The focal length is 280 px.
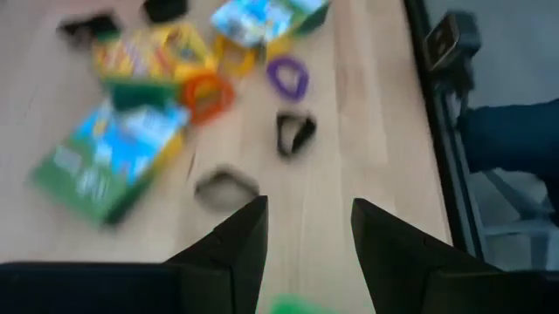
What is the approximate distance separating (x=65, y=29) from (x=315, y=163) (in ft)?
0.950

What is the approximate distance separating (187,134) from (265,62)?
110 mm

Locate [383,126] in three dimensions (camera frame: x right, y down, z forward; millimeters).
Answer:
(97, -32, 269)

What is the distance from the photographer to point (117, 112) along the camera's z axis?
228 millimetres

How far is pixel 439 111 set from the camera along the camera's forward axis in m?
0.273

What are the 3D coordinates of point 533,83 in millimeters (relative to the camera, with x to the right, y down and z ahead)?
(1022, -313, 1138)

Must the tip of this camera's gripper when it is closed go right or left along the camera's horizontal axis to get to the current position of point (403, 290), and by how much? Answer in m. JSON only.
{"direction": "right", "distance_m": 0.020}

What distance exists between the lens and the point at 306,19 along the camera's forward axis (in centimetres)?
29.2

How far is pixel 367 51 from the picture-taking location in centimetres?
30.7

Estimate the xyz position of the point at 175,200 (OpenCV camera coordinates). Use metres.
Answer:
(-0.086, 0.032, 0.227)

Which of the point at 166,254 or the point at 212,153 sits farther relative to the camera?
the point at 212,153

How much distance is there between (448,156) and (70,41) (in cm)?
38.6

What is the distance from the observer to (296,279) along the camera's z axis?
21.0 cm

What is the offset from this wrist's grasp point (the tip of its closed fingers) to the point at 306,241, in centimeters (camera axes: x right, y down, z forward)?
(0.9, 4.5, 11.2)

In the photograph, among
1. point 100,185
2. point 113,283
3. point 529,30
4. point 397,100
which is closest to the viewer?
point 113,283

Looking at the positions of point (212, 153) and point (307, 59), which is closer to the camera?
point (212, 153)

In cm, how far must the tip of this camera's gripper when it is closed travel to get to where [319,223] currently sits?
12.4

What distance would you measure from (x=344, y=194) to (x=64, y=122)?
0.254 m

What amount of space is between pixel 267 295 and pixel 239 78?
0.196 m

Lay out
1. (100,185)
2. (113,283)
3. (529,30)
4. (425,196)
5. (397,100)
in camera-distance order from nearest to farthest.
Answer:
(113,283) → (100,185) → (425,196) → (397,100) → (529,30)

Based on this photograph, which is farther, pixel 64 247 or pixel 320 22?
pixel 320 22

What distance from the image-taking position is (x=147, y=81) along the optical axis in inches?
8.92

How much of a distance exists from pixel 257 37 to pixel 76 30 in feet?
0.599

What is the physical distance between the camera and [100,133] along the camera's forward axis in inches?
8.56

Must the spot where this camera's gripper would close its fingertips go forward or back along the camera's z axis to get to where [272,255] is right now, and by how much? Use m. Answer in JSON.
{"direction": "forward", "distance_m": 0.106}

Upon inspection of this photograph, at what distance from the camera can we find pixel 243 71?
11.07 inches

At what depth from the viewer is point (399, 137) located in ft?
0.871
